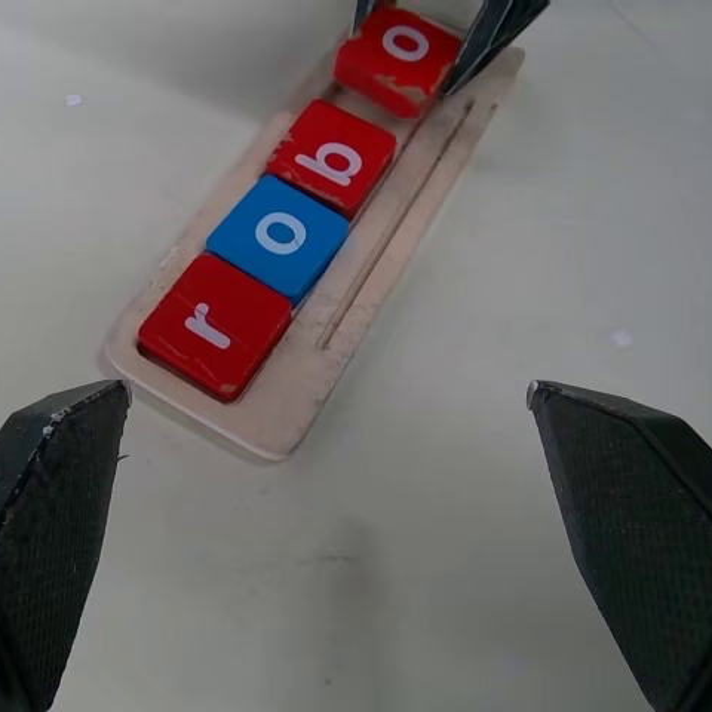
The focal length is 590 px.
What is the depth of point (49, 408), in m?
0.077
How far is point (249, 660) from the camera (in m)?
0.128
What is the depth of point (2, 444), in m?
0.070
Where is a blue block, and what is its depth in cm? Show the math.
Position in the image: (279, 236)
Endpoints: (234, 208), (326, 265)
Span in the image = sqrt((326 - 234)**2 + (265 - 208)**2) = 108 px
True span ~ 3.1 cm
Distance from the camera = focal length * true span / span in the image = 590 * 3.1 / 108 = 16.9 cm
